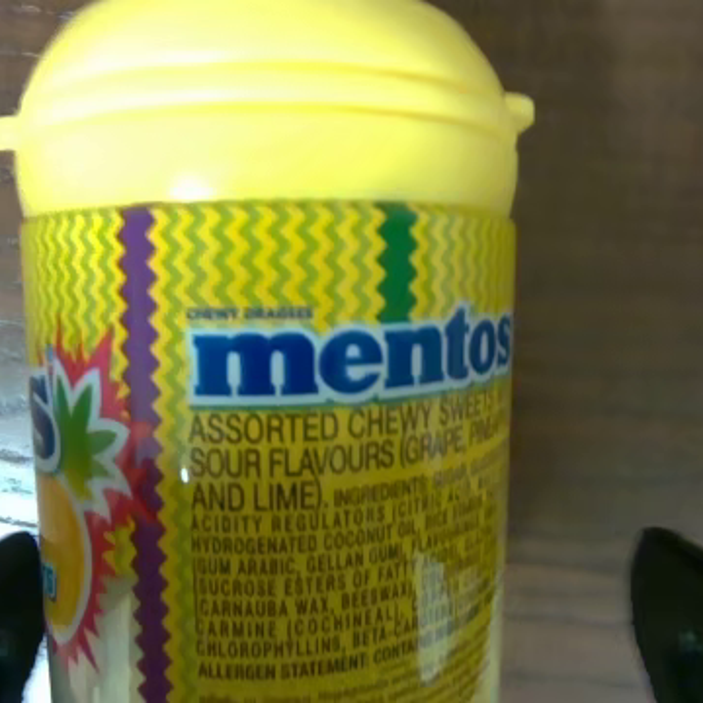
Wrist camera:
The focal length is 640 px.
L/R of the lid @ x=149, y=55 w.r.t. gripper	Left.
